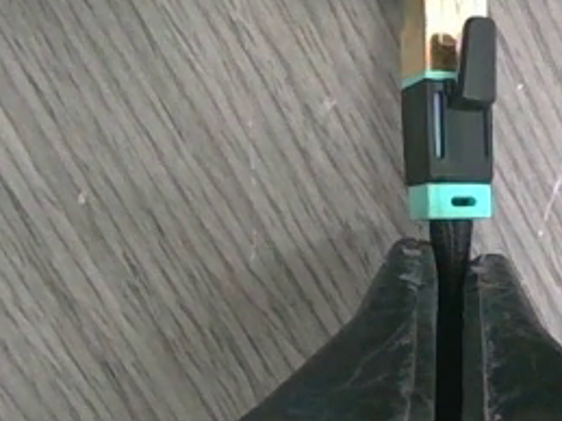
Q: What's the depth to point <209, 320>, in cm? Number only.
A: 14.8
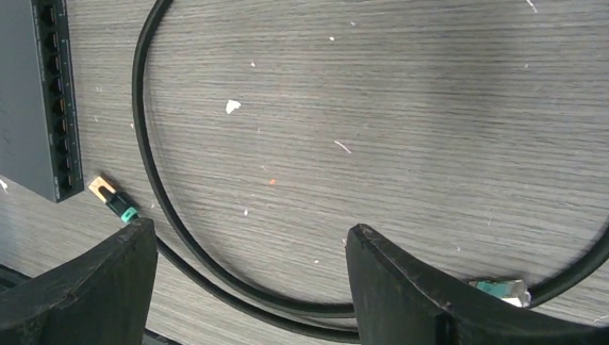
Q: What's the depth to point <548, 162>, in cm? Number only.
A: 18.6
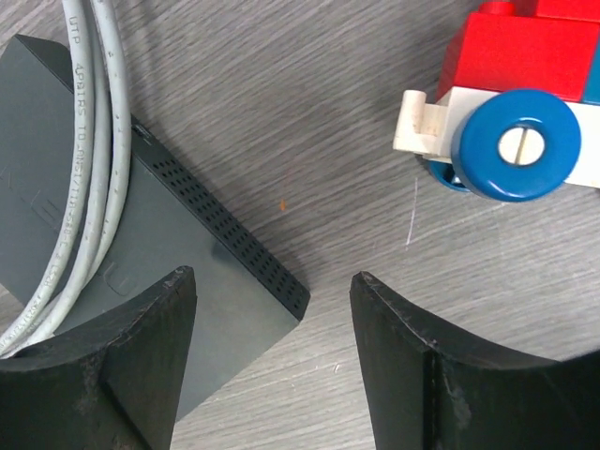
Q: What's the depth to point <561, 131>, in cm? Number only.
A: 9.5
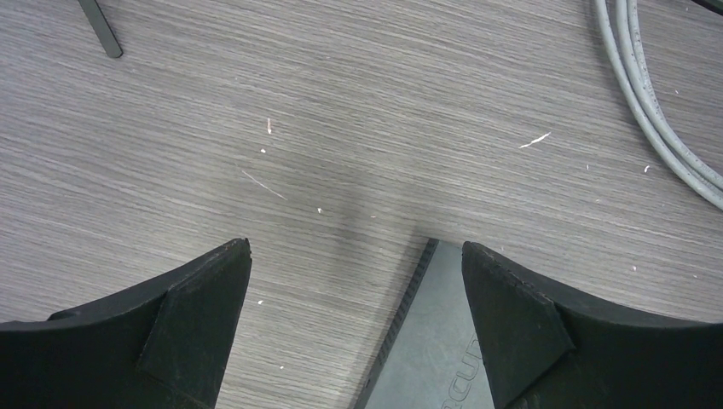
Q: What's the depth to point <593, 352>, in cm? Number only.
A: 6.7
